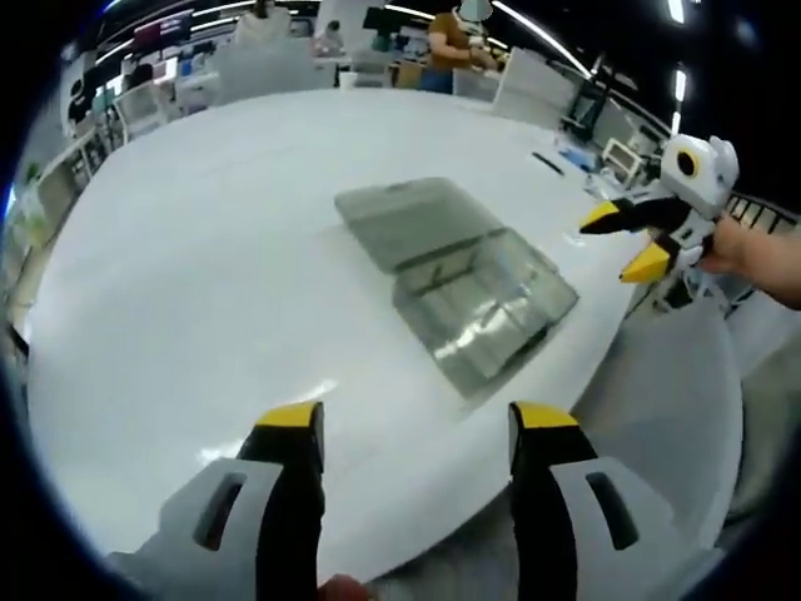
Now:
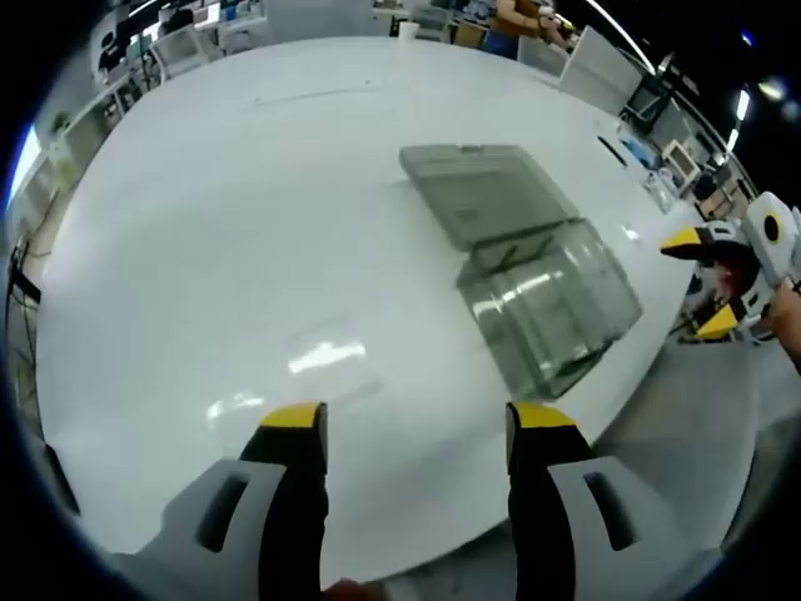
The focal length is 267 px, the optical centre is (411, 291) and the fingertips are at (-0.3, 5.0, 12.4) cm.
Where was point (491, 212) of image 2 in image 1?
[415, 237]
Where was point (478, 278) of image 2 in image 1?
[412, 297]
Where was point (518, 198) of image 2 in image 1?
[442, 221]
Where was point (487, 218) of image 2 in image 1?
[411, 243]
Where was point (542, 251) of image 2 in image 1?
[472, 264]
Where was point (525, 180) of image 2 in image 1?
[449, 205]
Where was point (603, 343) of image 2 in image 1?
[539, 332]
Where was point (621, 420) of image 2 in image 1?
[582, 401]
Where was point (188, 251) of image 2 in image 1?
[163, 302]
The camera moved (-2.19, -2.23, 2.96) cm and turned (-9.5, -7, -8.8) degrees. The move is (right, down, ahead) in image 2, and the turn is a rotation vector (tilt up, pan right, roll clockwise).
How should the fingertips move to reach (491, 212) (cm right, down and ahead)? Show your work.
Same point in image 1: (415, 237)
Lens distortion: too large to triangulate
Depth by eye ≈ 22.1 cm
Right of the camera ≈ 7.0 cm
Down from the camera ≈ -7.0 cm
Offset = (right, down, depth) - fingertips = (7.0, -7.0, 22.1) - (-0.3, 5.0, 12.4) = (7.3, -12.0, 9.7) cm
Would closing now pinch that exact spot? no
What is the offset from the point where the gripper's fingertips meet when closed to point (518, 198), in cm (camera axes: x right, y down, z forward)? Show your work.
Same point in image 1: (442, 221)
Lens distortion: too large to triangulate
Depth by eye ≈ 24.4 cm
Right of the camera ≈ 10.9 cm
Down from the camera ≈ -9.5 cm
Offset = (right, down, depth) - fingertips = (10.9, -9.5, 24.4) - (-0.3, 5.0, 12.4) = (11.2, -14.5, 12.0) cm
Would closing now pinch that exact spot? no
